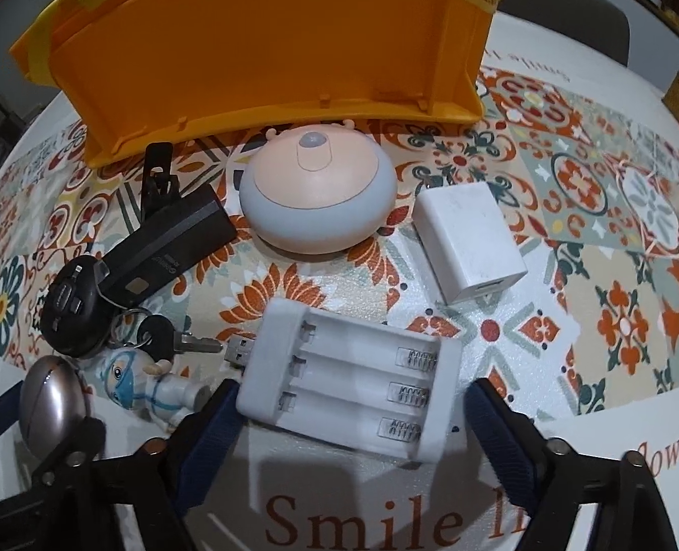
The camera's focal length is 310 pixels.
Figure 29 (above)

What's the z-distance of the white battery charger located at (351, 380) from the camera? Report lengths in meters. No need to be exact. about 0.10 metres
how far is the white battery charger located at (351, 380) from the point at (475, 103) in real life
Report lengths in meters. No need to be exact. about 0.17 metres
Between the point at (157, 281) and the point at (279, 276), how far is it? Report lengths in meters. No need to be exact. about 0.06 metres
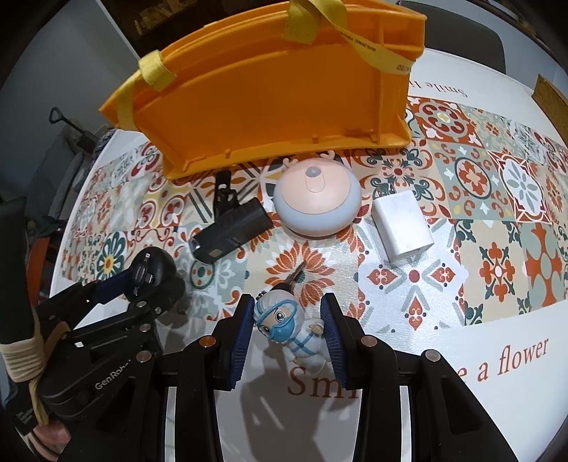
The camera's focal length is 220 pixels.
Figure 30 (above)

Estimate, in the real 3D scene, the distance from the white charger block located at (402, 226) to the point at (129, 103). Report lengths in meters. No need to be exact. about 0.25 metres
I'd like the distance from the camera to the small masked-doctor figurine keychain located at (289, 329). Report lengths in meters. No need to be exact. about 0.10 metres
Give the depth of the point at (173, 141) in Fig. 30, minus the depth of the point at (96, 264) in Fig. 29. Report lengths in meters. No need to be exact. 0.08 metres
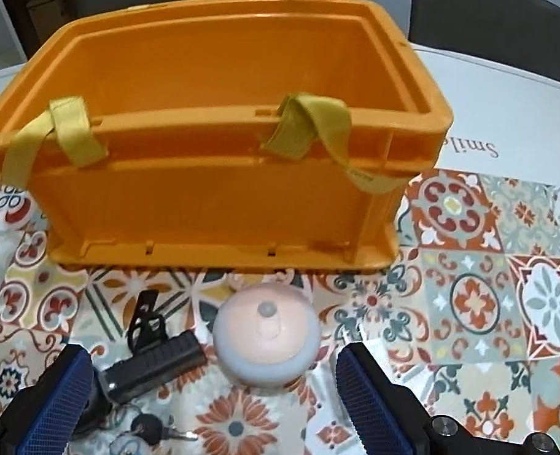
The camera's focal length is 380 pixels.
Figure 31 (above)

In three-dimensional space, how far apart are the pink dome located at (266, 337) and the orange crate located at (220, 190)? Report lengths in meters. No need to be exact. about 0.09 metres
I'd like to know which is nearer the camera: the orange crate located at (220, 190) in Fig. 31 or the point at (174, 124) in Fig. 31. the point at (174, 124) in Fig. 31
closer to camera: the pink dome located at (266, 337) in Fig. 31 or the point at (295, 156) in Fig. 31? the point at (295, 156) in Fig. 31
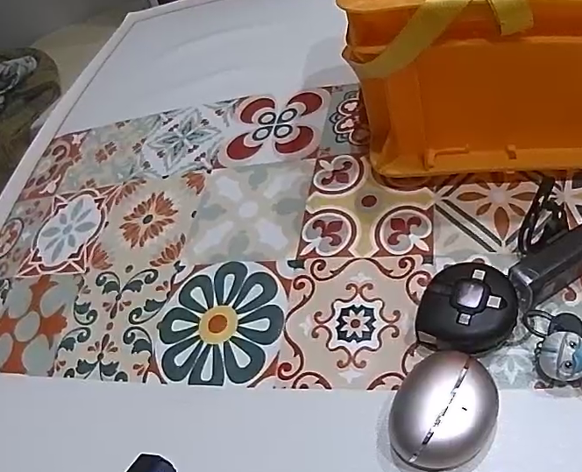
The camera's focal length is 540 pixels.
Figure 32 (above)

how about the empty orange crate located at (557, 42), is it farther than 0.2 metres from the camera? yep
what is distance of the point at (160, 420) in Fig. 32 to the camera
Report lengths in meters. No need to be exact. about 0.32 metres
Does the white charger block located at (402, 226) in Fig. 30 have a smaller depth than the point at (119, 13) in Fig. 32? yep
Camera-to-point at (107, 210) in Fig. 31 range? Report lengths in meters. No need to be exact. about 0.25 metres
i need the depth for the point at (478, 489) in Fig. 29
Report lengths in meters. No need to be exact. about 0.09 metres
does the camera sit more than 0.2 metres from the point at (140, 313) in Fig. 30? nope
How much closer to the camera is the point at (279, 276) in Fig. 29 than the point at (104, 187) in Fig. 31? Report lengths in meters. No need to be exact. 0.08 metres
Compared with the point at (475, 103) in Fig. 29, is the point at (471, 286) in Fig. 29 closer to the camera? yep
